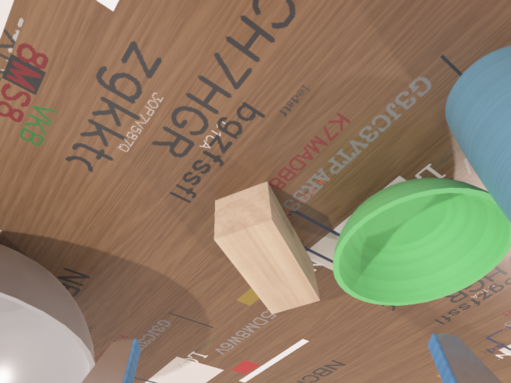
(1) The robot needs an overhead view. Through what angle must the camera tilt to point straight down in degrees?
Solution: 41°.
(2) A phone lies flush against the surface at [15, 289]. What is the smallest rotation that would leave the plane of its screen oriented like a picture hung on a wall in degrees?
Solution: 18°.
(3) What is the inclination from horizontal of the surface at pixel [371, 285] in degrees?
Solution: 64°.
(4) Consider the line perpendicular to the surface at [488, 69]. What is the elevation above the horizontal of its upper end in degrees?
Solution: 6°.
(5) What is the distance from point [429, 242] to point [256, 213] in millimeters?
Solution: 111 millimetres.
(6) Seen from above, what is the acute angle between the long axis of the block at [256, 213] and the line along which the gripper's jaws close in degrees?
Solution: 66°.
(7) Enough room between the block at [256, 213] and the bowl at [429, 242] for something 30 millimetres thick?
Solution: No.
